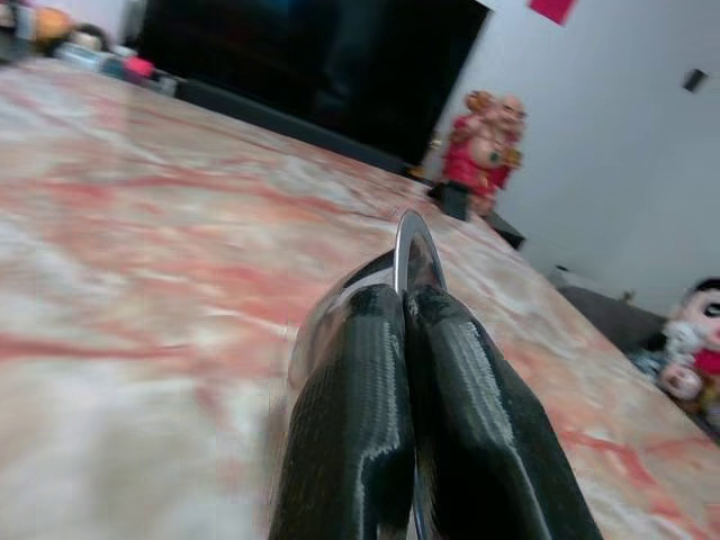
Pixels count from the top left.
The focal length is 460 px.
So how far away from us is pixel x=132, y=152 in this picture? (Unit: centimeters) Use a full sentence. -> Pixel x=132, y=152 is at a depth of 56.5cm.
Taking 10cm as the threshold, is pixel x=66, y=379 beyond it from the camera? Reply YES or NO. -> YES.
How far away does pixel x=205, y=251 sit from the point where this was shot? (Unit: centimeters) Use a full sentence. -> Seen from the camera, pixel x=205, y=251 lies at a depth of 42.6cm.
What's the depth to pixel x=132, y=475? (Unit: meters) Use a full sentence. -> Pixel x=132, y=475 has a depth from the camera of 0.221m.
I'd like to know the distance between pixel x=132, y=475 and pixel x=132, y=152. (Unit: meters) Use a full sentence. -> The Euclidean distance from pixel x=132, y=475 to pixel x=132, y=152 measures 0.459m.
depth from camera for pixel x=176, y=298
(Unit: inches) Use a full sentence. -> Pixel x=176, y=298 has a depth from the camera of 13.7in.
